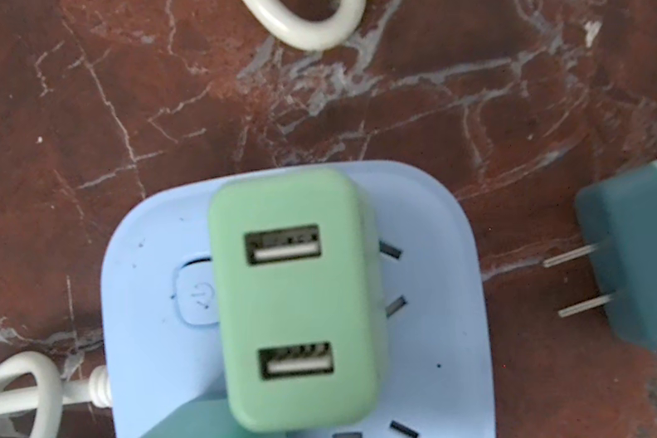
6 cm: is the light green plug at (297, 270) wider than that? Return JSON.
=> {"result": false}
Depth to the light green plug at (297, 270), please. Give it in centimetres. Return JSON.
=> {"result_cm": 9.2}
